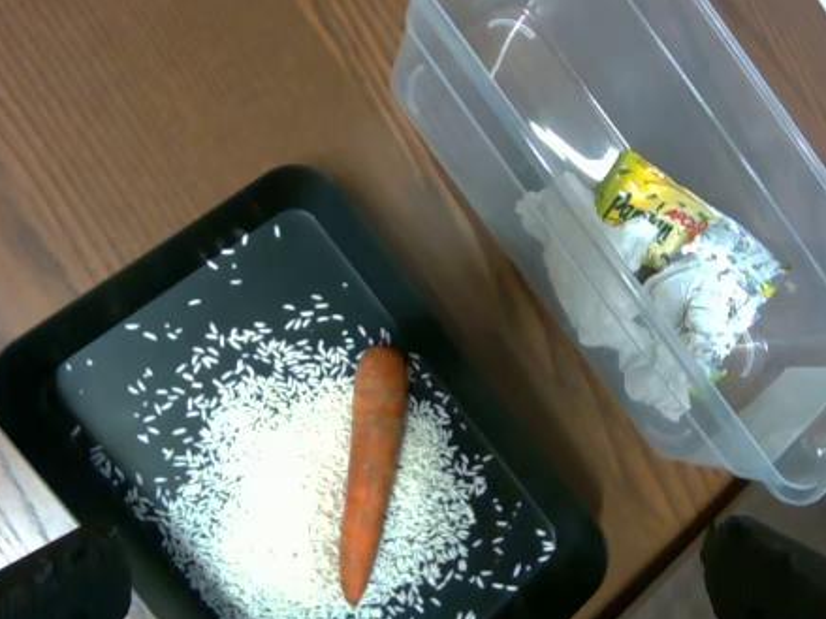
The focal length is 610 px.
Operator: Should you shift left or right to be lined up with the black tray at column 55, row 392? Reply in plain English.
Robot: Left, I think.
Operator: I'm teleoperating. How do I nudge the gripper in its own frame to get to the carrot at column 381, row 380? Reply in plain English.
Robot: Measured from the fingertips in gripper coordinates, the carrot at column 381, row 380 lies 15 mm left, 85 mm down and 198 mm forward.
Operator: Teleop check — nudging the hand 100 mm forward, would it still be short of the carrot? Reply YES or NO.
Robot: YES.
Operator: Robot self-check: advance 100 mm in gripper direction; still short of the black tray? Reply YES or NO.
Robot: YES.
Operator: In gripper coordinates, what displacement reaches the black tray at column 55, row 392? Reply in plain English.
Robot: It's 174 mm left, 83 mm down and 184 mm forward in the gripper's frame.
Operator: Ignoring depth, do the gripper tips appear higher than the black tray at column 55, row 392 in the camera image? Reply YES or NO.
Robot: NO.
